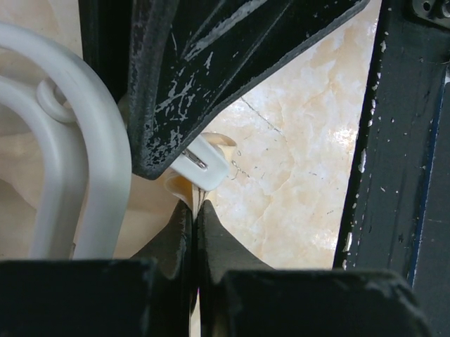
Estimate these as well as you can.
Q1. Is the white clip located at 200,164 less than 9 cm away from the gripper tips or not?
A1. Yes.

